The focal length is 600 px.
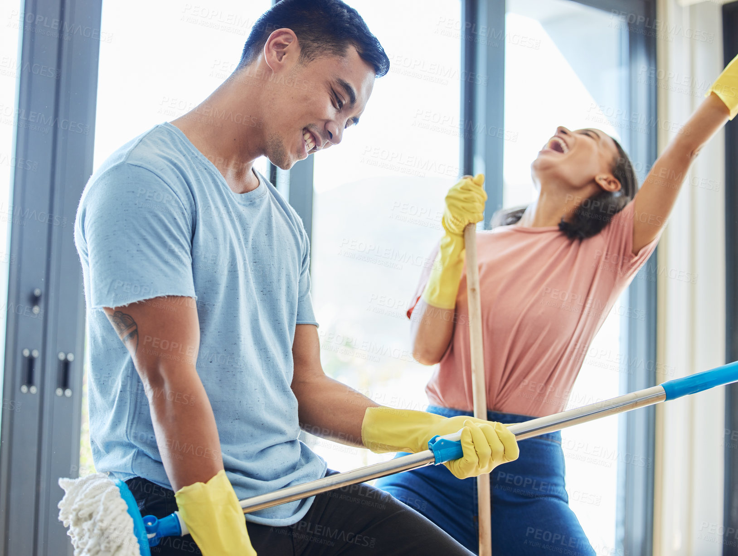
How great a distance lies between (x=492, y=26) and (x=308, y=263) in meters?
1.32

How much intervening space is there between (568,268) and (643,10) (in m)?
1.45

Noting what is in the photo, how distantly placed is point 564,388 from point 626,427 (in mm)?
977

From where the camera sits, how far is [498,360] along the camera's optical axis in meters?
1.49

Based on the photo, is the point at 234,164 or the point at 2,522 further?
the point at 2,522

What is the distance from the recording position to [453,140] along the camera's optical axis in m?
2.02

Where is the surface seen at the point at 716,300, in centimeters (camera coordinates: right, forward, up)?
(135, 234, -9)

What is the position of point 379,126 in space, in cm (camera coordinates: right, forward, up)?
(3, 188, 47)

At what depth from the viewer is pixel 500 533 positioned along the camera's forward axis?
53.4 inches

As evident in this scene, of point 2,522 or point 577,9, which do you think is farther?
point 577,9

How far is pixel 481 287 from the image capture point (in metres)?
1.55

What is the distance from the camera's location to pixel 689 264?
232 centimetres

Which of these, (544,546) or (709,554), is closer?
(544,546)

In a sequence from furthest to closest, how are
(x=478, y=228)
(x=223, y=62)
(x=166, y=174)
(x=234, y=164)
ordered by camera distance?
(x=478, y=228)
(x=223, y=62)
(x=234, y=164)
(x=166, y=174)

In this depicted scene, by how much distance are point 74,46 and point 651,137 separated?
2.05 meters

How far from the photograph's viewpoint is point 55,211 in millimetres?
1391

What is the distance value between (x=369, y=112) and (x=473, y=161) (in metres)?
0.40

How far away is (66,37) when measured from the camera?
142 centimetres

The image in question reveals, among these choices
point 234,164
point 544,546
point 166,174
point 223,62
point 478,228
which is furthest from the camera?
point 478,228

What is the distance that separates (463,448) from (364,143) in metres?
1.13

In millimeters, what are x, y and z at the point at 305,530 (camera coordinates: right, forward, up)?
(-98, 936, -391)

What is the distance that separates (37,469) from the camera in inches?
53.1

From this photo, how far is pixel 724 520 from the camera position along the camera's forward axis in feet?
7.60
